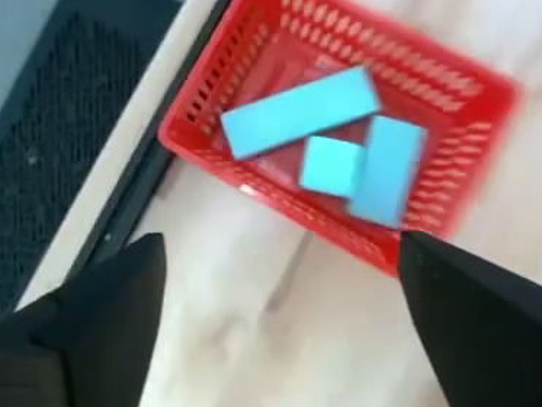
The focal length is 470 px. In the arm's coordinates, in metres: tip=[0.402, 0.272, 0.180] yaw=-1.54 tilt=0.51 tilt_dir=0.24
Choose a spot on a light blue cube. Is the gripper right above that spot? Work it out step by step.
Light blue cube: at (332, 154)
Going straight down, the gripper lands at: (292, 247)
Gap right in the image ≈ 0.024 m
Gap up in the image ≈ 0.050 m
Image right, in the arm's axes = (cos(yaw), sin(yaw)) = (cos(-1.54), sin(-1.54)) = (0.031, -1.000)
Image up, in the arm's axes = (-sin(yaw), cos(yaw)) = (1.000, 0.031)
Move = gap right · image right + gap up · image up = 0.024 · (0.031, -1.000) + 0.050 · (1.000, 0.031) = (0.051, -0.022) m
Goal = tip + move = (0.402, 0.272) + (0.051, -0.022) = (0.453, 0.250) m
Distance to move = √(0.051² + (-0.022)²) = 0.056 m
Lined up (within 0.02 m)? 0.056 ≥ 0.02, so no
